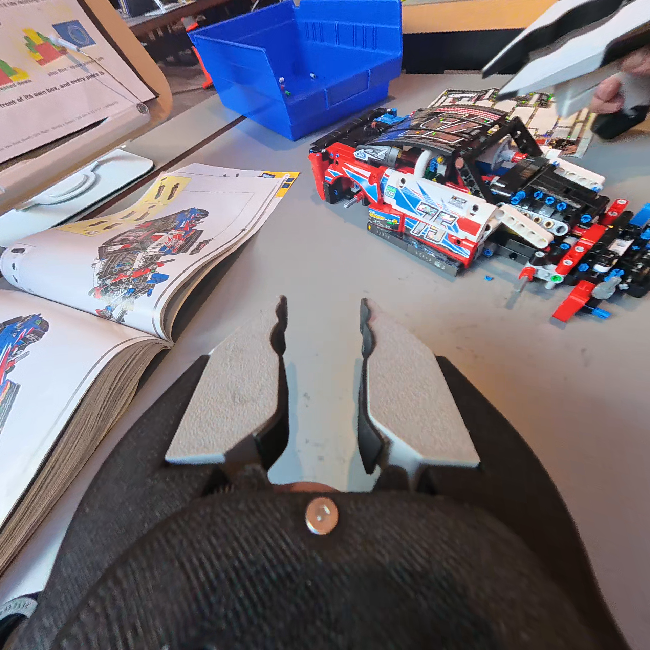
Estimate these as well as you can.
Looking through the camera, the grey table near column 316, row 253 is about 26 cm away.
The open instruction book near column 123, row 246 lies at a distance from the grey table near column 316, row 253 of about 18 cm.
Along the camera's viewing axis, the partly built lego race car near column 439, row 197 is 20 cm out.
Measured point to point, the partly built lego race car near column 439, row 197 and the spot at pixel column 299, row 67 are 59 cm apart.
From the camera's viewpoint, the closer of the open instruction book near column 123, row 246 and the spot at pixel column 469, row 135 is the spot at pixel column 469, row 135.
From the look of it, the spot at pixel column 492, row 50 is 43 cm from the camera.
